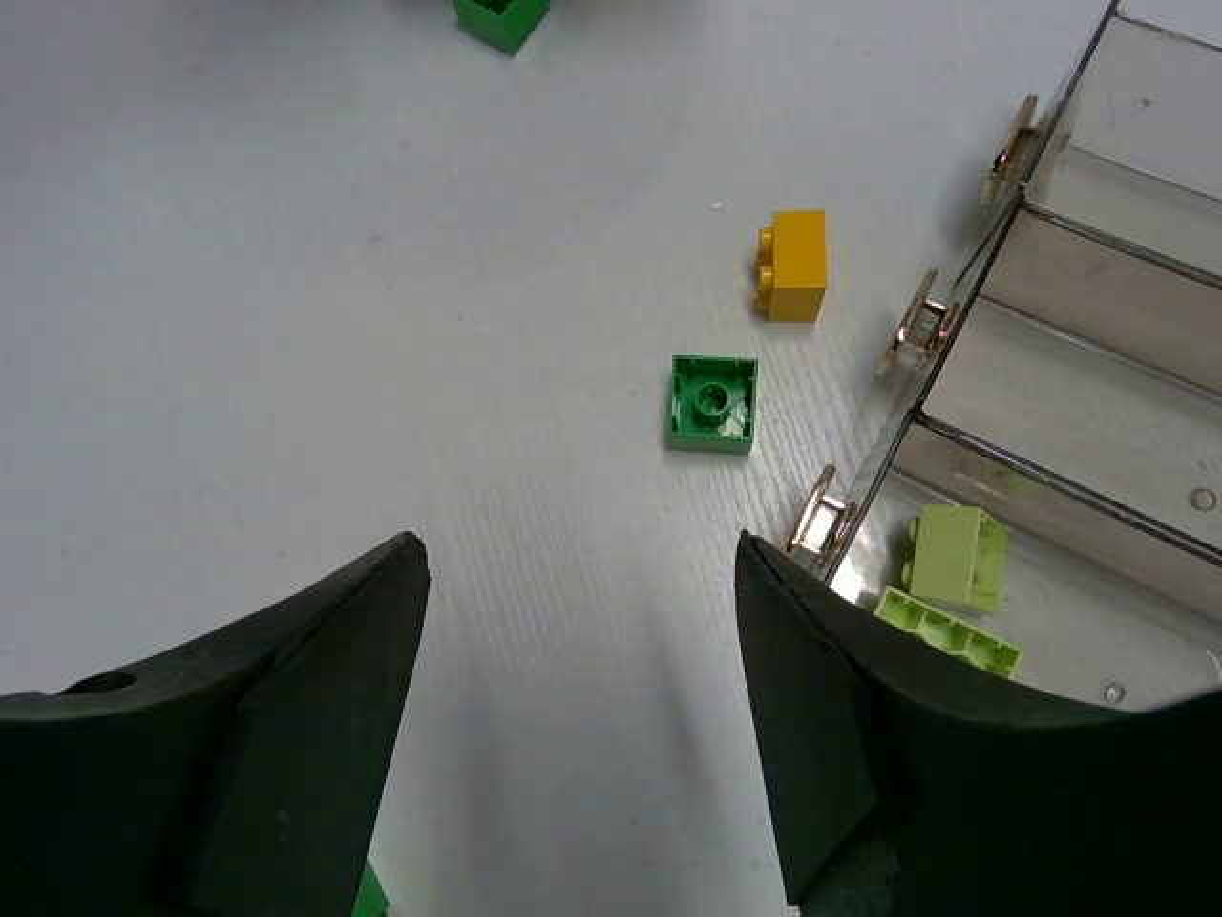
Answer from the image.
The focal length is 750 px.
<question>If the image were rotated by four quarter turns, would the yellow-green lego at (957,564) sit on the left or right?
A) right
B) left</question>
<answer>A) right</answer>
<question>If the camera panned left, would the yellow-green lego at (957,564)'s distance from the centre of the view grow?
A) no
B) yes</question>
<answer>B) yes</answer>
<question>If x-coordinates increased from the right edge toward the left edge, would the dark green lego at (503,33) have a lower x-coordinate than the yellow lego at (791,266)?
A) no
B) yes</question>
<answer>A) no</answer>
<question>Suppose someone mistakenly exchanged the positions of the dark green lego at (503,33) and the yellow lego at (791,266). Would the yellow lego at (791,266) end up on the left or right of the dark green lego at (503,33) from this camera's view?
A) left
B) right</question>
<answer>A) left</answer>
